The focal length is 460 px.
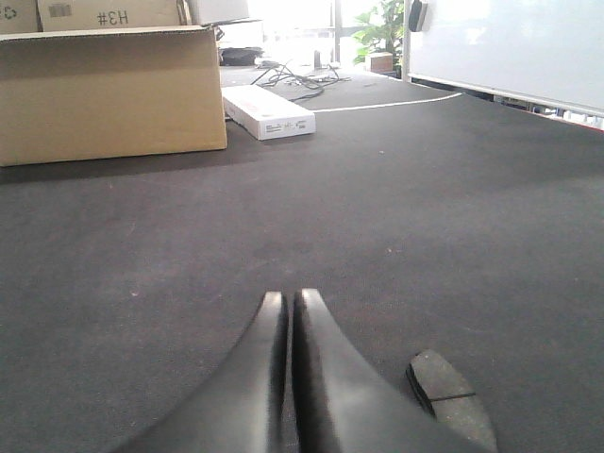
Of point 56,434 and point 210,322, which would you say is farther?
point 210,322

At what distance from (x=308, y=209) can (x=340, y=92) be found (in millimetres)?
1128

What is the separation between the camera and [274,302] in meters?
0.12

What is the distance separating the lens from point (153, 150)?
3.175ft

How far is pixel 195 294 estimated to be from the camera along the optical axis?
18.35 inches

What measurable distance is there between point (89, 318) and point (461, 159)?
2.189 feet

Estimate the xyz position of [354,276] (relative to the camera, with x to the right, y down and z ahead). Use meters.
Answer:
(0.068, 0.072, 0.483)

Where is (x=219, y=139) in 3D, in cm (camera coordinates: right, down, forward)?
(-14.7, -14.3, 98.1)

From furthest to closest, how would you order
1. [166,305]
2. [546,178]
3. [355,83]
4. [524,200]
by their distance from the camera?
[355,83]
[546,178]
[524,200]
[166,305]

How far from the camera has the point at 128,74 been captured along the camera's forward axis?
0.90 meters

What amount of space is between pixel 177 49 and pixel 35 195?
1.215ft

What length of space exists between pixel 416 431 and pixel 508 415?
11.62 inches

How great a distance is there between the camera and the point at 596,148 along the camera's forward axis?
85.7 centimetres

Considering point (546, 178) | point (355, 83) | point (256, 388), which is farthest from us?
point (355, 83)

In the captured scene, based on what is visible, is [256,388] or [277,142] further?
[277,142]

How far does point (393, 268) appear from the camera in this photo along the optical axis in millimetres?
493

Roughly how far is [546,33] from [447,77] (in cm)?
47.2

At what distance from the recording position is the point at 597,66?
1003mm

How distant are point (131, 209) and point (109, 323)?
11.55 inches

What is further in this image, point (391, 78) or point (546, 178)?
point (391, 78)

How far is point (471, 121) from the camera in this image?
3.690 feet

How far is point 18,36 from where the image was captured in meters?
0.80

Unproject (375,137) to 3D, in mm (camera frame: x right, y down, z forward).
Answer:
(192, -155, 1035)
